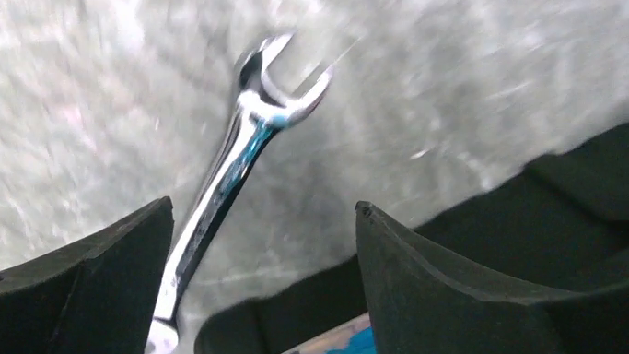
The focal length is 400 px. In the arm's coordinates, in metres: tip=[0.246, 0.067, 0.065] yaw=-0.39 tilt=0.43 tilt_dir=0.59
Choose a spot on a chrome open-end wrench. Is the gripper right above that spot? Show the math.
Chrome open-end wrench: pixel (267, 111)
Going straight down, the gripper lands at: (236, 142)
Error right in the picture ≈ 0.015 m
Error up in the picture ≈ 0.015 m
Picture right, in the arm's axes = (cos(yaw), sin(yaw)) = (cos(-0.39), sin(-0.39)) = (0.925, -0.380)
Picture up, in the arm's axes = (-sin(yaw), cos(yaw)) = (0.380, 0.925)
Move = error right * picture right + error up * picture up = 0.015 * (0.925, -0.380) + 0.015 * (0.380, 0.925) = (0.020, 0.008) m
Goal = tip + move = (0.246, 0.067) + (0.020, 0.008) = (0.266, 0.075) m
Length of the move = sqrt(0.020^2 + 0.008^2) = 0.022 m
Lined up (within 0.02 m)? 0.022 >= 0.02, so no
